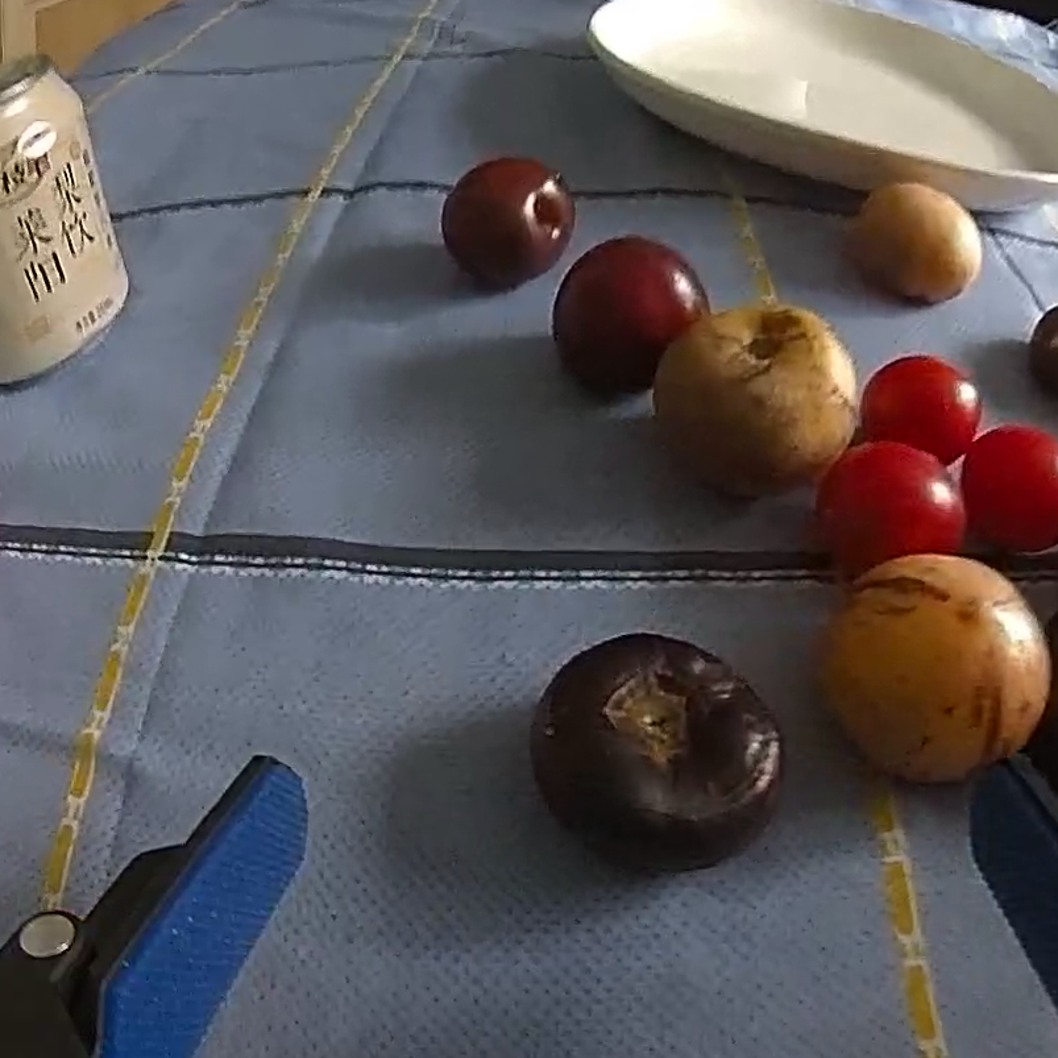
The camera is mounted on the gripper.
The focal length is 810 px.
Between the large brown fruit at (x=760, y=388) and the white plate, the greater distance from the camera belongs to the white plate.
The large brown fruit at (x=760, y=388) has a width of 5 centimeters.
